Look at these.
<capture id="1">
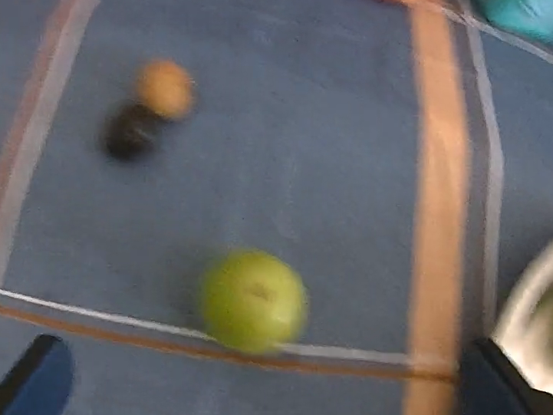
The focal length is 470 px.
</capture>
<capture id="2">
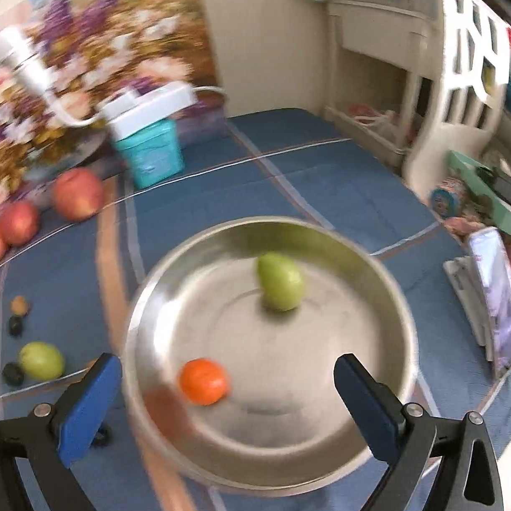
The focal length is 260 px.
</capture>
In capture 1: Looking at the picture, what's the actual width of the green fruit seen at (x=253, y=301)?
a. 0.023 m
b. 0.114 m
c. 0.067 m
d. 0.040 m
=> d. 0.040 m
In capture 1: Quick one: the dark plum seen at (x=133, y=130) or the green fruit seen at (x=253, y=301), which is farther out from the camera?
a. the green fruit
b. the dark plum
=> b. the dark plum
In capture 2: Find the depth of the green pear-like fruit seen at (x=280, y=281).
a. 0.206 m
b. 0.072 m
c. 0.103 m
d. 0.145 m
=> a. 0.206 m
